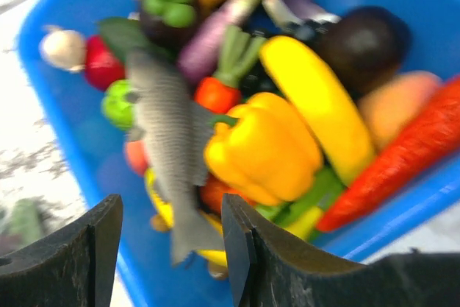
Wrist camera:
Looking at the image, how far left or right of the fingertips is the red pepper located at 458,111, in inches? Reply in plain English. The left/right gap between the gripper fingers and the red pepper located at 458,111 measures 6.9 inches to the right.
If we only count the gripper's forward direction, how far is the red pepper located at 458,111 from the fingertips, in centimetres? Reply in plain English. The fingertips would come level with the red pepper located at 458,111 after a forward move of 6.3 centimetres.
